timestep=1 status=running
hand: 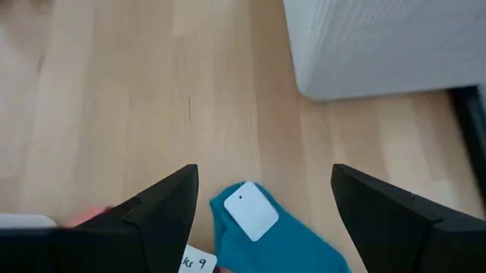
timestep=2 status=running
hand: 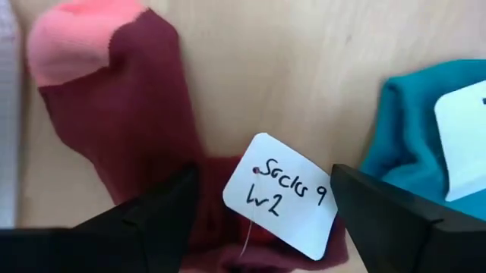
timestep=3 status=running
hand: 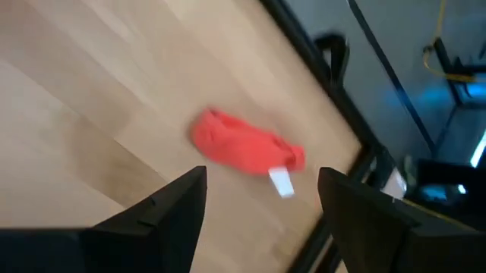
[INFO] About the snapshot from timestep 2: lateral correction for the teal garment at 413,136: right
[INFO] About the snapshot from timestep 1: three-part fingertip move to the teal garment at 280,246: 0.03 m to the right, then 0.13 m down, then 0.09 m forward
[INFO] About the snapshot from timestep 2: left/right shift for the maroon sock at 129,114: 0.06 m to the left
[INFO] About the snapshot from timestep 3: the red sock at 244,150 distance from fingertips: 0.19 m
